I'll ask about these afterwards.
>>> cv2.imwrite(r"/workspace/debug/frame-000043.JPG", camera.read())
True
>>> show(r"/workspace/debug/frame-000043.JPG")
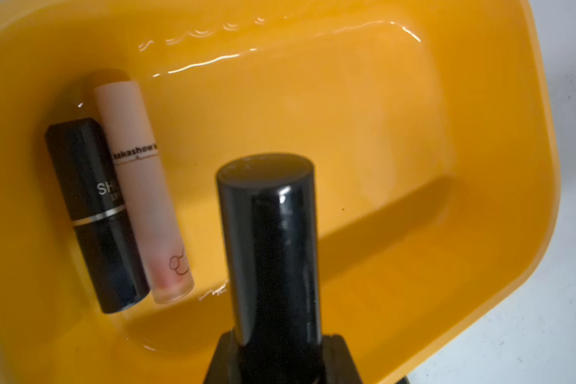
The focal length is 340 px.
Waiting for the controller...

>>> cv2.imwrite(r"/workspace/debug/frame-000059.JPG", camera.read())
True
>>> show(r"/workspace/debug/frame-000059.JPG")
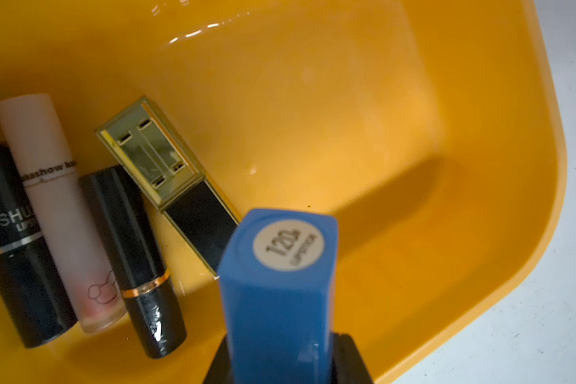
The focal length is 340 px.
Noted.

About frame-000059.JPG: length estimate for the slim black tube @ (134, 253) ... 80 millimetres
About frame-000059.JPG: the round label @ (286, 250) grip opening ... 13 millimetres
